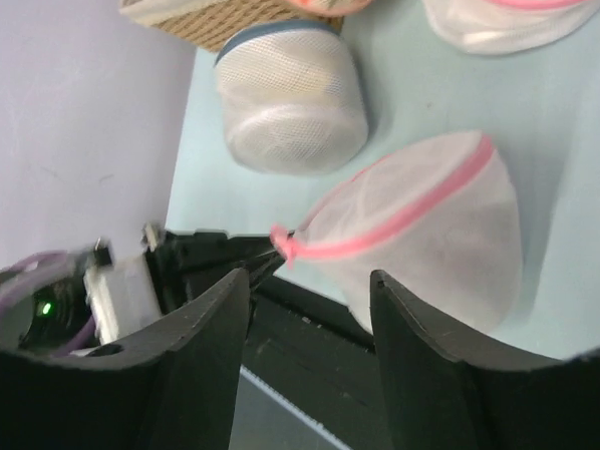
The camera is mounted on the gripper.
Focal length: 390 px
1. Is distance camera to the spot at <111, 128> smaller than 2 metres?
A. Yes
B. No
A.
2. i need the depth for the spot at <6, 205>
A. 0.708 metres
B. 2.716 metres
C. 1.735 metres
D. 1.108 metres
A.
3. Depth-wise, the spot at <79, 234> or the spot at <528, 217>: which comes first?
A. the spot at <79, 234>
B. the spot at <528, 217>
B.
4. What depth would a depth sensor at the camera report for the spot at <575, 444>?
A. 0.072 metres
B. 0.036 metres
B.
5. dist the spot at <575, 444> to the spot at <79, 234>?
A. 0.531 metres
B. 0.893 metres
B.
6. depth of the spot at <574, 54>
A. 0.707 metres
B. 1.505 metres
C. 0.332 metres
C.
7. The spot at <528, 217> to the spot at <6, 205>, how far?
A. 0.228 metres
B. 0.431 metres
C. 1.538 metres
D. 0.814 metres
D.
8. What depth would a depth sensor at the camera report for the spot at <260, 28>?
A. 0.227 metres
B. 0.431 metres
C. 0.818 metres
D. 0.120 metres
B.
